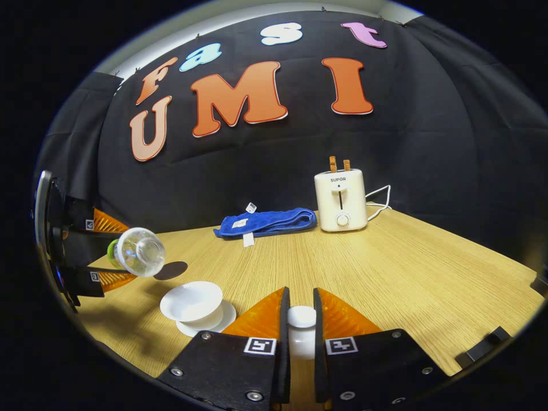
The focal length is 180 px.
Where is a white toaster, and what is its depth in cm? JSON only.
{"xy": [339, 186], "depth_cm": 43.7}
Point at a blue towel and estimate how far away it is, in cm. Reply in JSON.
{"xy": [270, 223], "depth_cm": 54.8}
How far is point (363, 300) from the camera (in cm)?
20.2
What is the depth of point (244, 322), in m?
0.087
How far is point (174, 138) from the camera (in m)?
0.589
